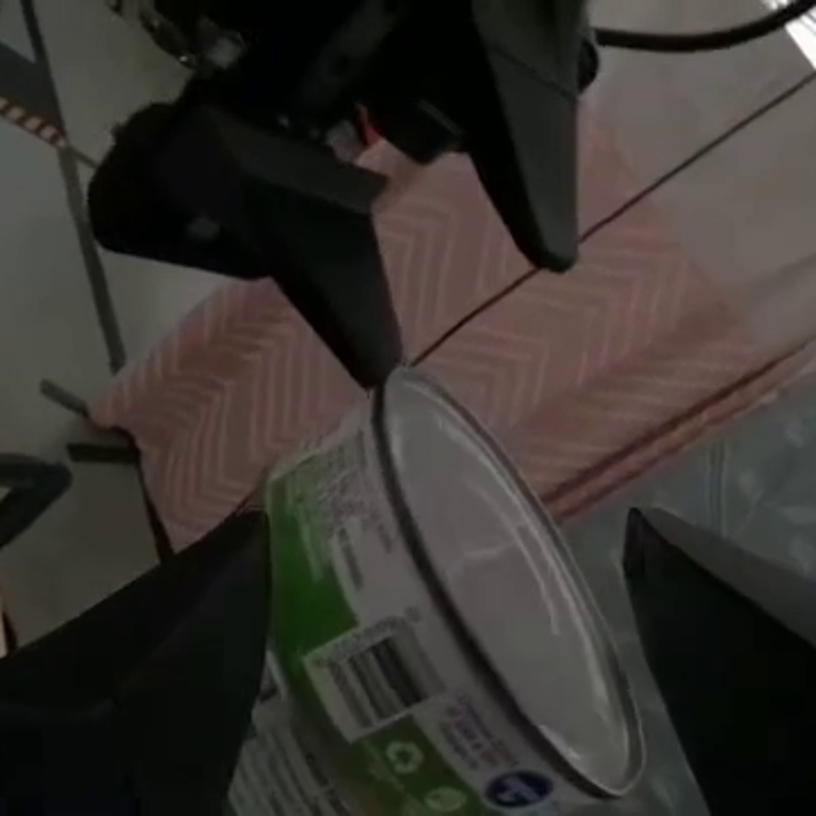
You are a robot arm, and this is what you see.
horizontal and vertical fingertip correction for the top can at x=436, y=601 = Left by 0.1 centimetres, down by 1.0 centimetres
